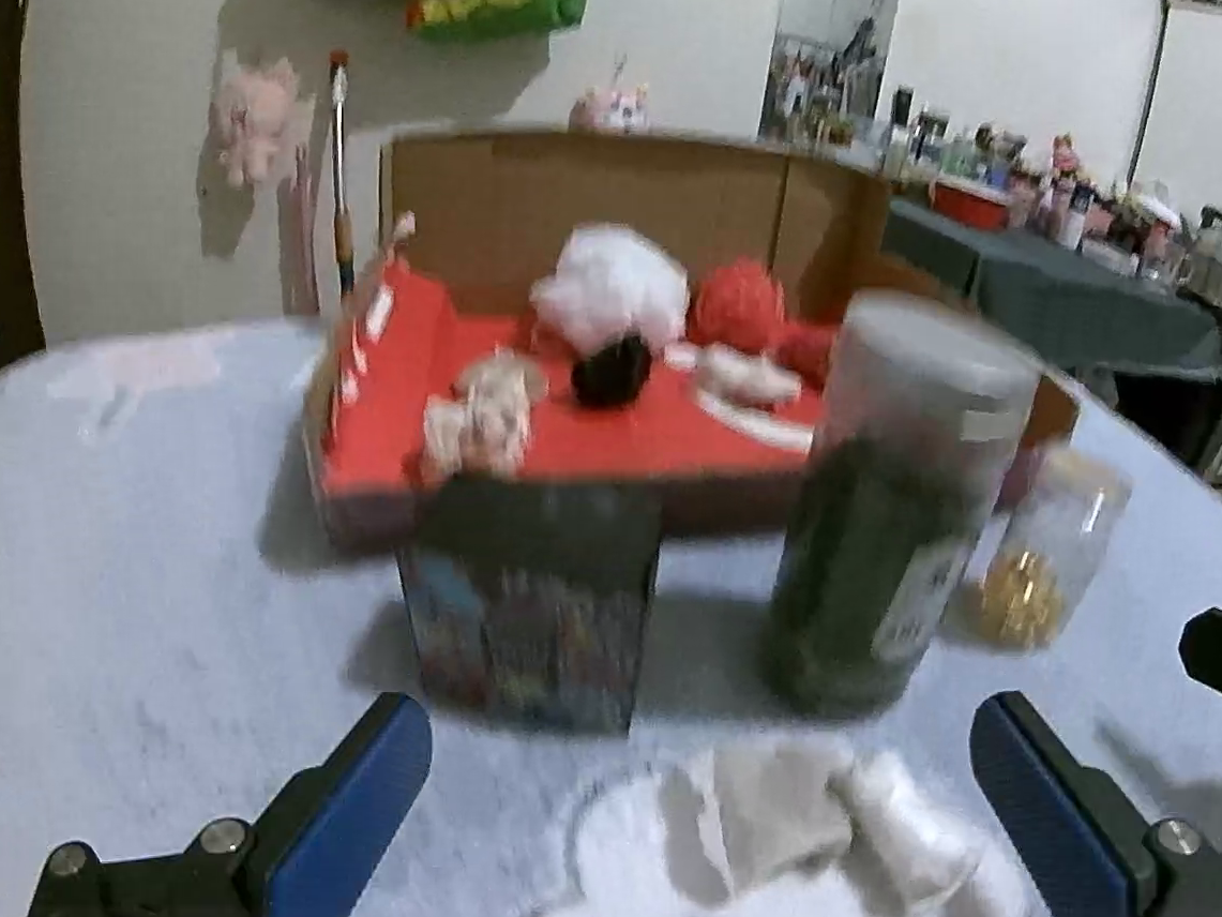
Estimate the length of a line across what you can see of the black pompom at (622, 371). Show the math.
Real size ≈ 4.6 cm
Endpoints: (574, 396), (652, 357)
Apparent size = √((652 - 574)² + (396 - 357)²) = 87 px
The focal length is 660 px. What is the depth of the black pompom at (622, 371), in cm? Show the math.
Depth = focal length · real size / apparent size = 660 · 4.6 / 87 = 34.9 cm
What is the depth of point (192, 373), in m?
0.33
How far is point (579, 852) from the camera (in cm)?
16.1
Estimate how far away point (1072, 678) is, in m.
0.24
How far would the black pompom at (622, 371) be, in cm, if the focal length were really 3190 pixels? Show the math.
Depth = focal length · real size / apparent size = 3190 · 4.6 / 87 = 168.7 cm
